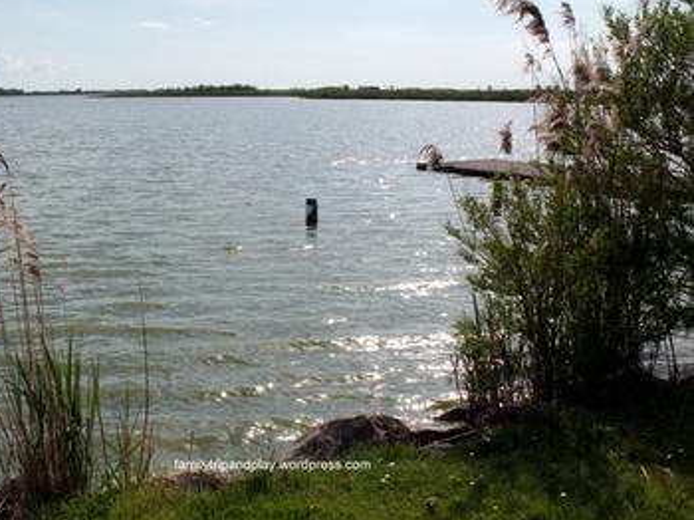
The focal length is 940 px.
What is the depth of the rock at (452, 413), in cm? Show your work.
Opposite edges: (435, 417), (470, 416)
Physical span ≈ 31.3 cm
Apparent span = √((470 − 435)² + (417 − 416)²) = 35 px
Distance from the camera = focal length × physical span / apparent span = 940 × 31.3 / 35 = 840.6 cm
